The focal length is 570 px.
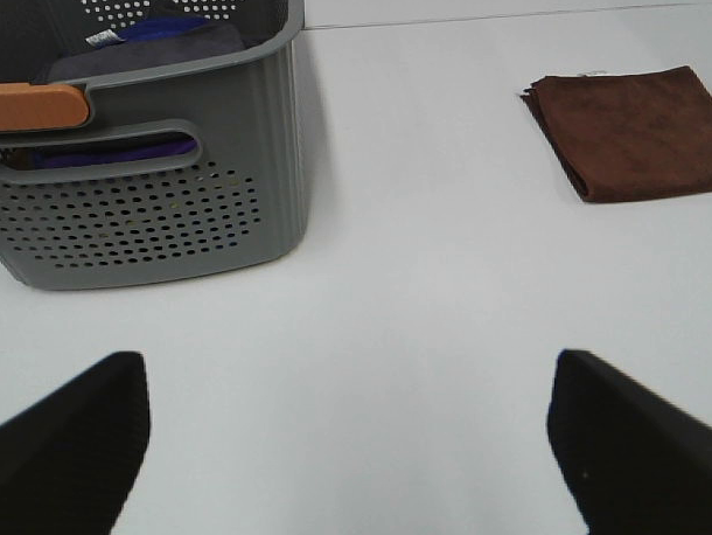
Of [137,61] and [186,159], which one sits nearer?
[186,159]

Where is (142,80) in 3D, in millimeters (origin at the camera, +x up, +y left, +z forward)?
(93, 105, 281)

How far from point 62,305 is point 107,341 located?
5.0cm

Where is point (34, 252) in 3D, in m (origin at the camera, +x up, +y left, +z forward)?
(0.010, 0.213, 0.383)

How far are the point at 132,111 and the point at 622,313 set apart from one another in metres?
0.34

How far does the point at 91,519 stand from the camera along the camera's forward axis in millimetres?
99

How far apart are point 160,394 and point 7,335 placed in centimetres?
12.5

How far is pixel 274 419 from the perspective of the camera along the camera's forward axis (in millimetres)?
369

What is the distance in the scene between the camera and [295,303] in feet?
1.38

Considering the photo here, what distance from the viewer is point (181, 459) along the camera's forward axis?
1.163 feet

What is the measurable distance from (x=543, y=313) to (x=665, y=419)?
331 mm

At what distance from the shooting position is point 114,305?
0.42 meters

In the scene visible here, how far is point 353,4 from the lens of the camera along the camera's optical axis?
67.0cm

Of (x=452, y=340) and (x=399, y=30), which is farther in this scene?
(x=399, y=30)

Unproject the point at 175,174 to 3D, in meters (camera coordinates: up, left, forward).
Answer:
(0.055, 0.107, 0.341)

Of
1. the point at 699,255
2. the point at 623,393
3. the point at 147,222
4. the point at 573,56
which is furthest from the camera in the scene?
the point at 573,56

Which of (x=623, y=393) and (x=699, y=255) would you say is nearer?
(x=623, y=393)

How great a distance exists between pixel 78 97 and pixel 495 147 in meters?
0.35

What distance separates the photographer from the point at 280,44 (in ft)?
0.97

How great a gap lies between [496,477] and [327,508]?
100 mm

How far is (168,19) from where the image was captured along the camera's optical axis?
1.804ft

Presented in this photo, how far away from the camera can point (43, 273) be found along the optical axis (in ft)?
1.33

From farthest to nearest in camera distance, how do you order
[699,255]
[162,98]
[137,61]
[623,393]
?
[137,61] > [699,255] > [162,98] > [623,393]
